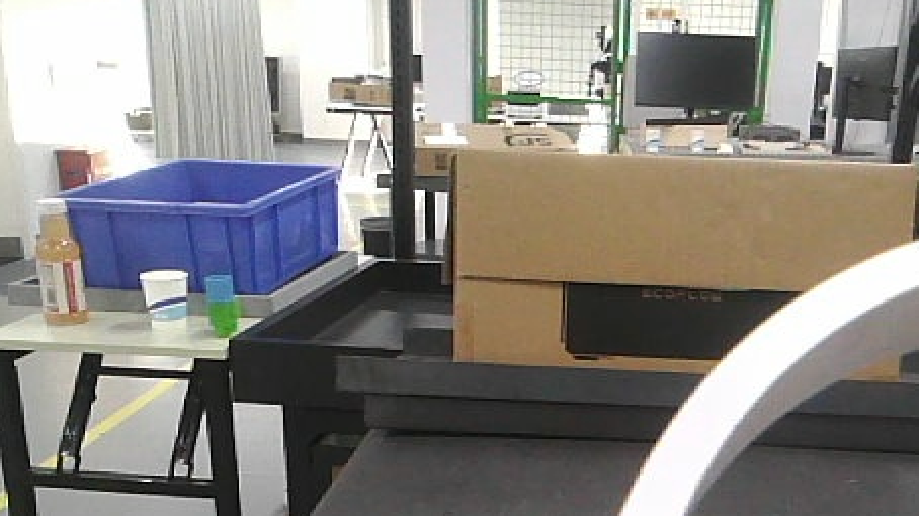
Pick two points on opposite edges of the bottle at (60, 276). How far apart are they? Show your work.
Real size ~ 20.1 cm
Endpoints: (48, 198), (67, 322)
Size in pixels = sqrt((67 - 48)**2 + (322 - 198)**2) = 125 px
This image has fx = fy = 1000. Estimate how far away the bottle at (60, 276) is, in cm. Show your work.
Distance from the camera = focal length * real size / size in pixels = 1000 * 20.1 / 125 = 160.8 cm
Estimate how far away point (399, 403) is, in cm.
107.4
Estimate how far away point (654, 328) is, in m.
1.065
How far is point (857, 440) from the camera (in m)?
1.062
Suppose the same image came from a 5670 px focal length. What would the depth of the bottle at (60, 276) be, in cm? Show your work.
Distance from the camera = focal length * real size / size in pixels = 5670 * 20.1 / 125 = 911.7 cm
